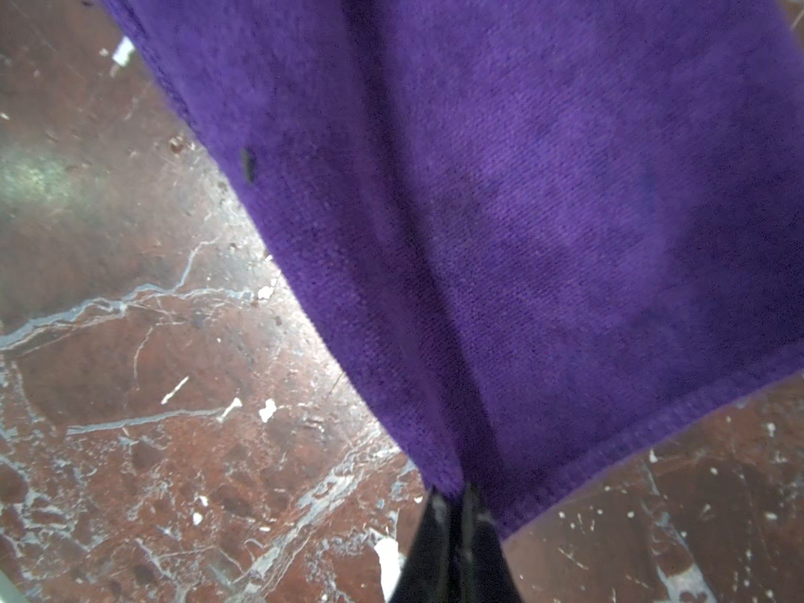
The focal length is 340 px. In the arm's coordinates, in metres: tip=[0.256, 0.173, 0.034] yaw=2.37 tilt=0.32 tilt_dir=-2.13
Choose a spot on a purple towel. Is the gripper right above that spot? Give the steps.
Purple towel: at (558, 199)
Spot straight below the gripper: (446, 497)
Error right in the picture ≈ 0.031 m
Error up in the picture ≈ 0.076 m
Picture right, in the arm's axes = (cos(yaw), sin(yaw)) = (cos(2.37), sin(2.37)) = (-0.717, 0.697)
Picture up, in the arm's axes = (-sin(yaw), cos(yaw)) = (-0.697, -0.717)
Move = error right × picture right + error up × picture up = 0.031 × (-0.717, 0.697) + 0.076 × (-0.697, -0.717) = (-0.075, -0.033) m
Goal = tip + move = (0.256, 0.173) + (-0.075, -0.033) = (0.181, 0.140) m
Distance to move = √((-0.075)² + (-0.033)²) = 0.082 m
Lined up (within 0.02 m)? 0.082 ≥ 0.02, so no
